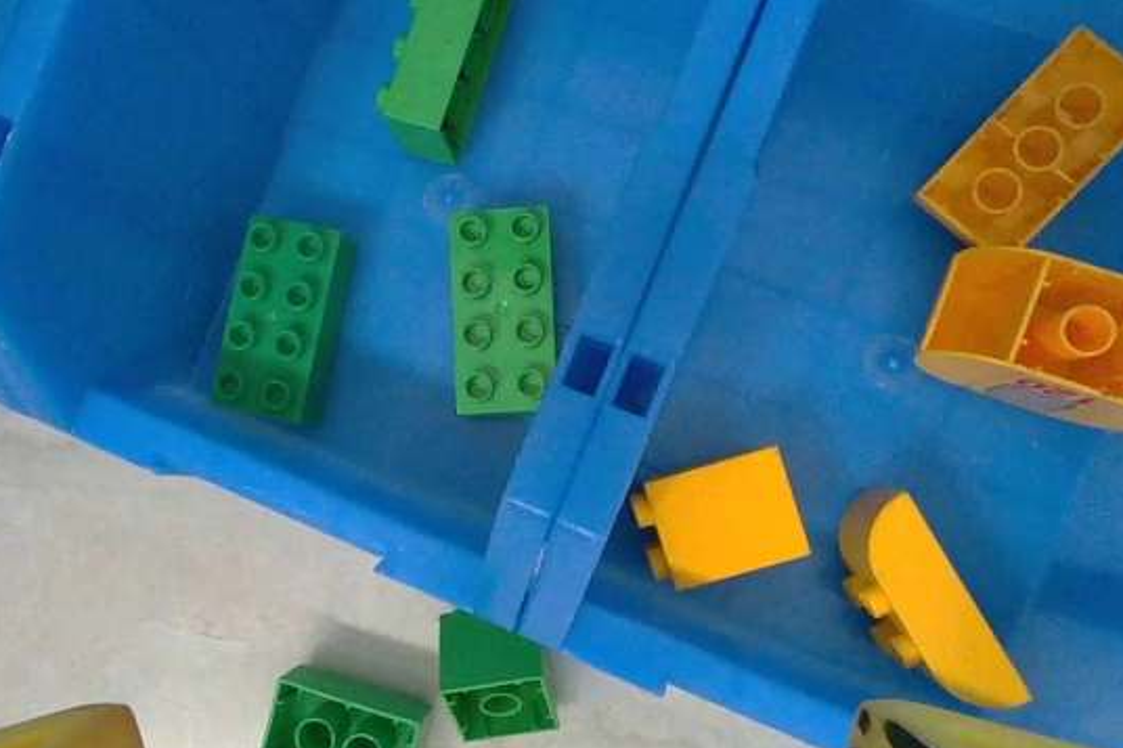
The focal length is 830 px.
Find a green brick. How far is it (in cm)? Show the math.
Pixel: (292, 277)
Edge pixels: (264, 415), (303, 224)
Size in the image = sqrt((303 - 264)**2 + (415 - 224)**2) = 195 px
Actual size ~ 6.3 cm
Distance from the camera = focal length * actual size / size in the image = 830 * 6.3 / 195 = 26.8 cm
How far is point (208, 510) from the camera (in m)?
0.290
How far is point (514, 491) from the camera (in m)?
0.162
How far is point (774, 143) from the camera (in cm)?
26.5
